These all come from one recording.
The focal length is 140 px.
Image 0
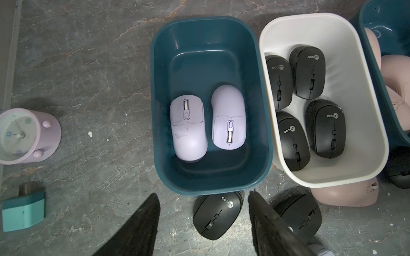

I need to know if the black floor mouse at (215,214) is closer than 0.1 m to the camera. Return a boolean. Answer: false
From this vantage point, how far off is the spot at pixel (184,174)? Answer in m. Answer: 0.242
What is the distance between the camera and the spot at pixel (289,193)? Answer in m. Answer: 0.257
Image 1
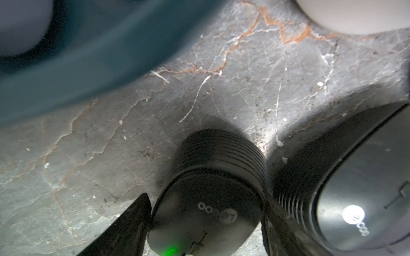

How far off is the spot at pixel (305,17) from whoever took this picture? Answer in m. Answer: 0.076
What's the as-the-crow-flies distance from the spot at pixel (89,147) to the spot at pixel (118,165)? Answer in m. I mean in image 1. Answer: 0.021
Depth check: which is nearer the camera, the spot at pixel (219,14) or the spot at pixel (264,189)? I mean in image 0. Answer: spot at pixel (264,189)
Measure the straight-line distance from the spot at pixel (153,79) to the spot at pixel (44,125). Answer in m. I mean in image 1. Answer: 0.077
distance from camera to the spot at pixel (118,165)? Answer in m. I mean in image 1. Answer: 0.098
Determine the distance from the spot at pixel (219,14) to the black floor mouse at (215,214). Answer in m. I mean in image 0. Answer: 0.354
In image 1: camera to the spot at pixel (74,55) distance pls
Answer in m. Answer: 0.077
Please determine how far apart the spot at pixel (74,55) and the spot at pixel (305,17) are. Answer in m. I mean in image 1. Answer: 0.126
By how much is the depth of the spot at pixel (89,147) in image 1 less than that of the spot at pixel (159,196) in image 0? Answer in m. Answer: 0.156
